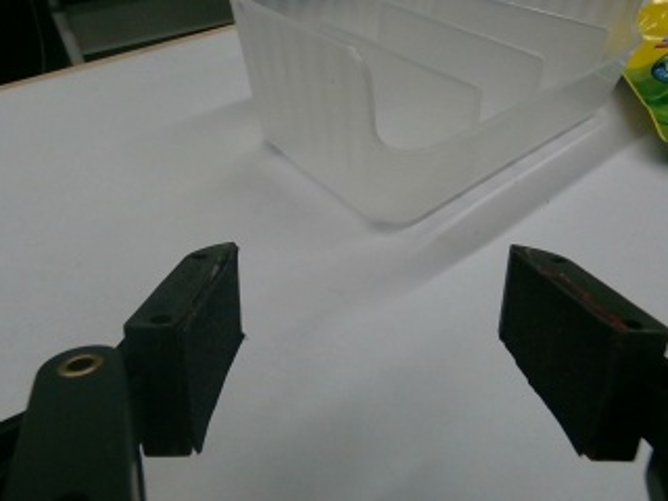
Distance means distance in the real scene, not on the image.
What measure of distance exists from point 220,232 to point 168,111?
5.66 inches

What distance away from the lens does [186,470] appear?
0.152m

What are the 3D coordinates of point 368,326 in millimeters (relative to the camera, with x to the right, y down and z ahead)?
(15, 33, 195)

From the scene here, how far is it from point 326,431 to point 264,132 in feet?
0.620

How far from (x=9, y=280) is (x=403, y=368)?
189mm

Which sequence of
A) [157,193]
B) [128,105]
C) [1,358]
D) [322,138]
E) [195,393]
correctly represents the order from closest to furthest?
1. [195,393]
2. [1,358]
3. [322,138]
4. [157,193]
5. [128,105]

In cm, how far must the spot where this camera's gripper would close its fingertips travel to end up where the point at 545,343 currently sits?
4.3

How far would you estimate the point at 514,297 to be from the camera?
0.099 m

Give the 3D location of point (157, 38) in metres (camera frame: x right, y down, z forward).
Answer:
(-0.627, -0.752, 1.593)

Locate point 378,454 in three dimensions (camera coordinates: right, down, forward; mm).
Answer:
(16, 71, 157)

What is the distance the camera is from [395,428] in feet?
0.535

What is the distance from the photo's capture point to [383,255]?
225mm

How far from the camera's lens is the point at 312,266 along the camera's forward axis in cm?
22.0

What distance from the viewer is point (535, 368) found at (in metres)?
0.091

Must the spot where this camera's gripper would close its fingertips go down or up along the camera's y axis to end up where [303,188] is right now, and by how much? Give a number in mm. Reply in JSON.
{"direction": "up", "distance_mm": 43}

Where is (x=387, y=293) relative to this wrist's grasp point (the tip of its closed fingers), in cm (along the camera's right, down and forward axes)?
(1.6, 1.2, 9.4)

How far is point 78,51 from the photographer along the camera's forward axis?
141.5 cm

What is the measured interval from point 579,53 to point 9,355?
0.340 m

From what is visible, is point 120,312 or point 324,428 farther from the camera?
point 120,312

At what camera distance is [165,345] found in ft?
0.226

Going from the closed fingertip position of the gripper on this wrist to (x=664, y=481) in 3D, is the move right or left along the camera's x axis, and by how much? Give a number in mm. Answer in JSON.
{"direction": "right", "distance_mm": 40}

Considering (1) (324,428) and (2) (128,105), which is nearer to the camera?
(1) (324,428)

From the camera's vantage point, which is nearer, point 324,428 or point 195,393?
point 195,393

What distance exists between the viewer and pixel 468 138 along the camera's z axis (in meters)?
0.214

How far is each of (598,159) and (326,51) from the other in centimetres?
19.7

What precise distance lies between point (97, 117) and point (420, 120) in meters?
0.230

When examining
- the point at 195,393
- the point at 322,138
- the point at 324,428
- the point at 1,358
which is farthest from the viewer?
the point at 322,138
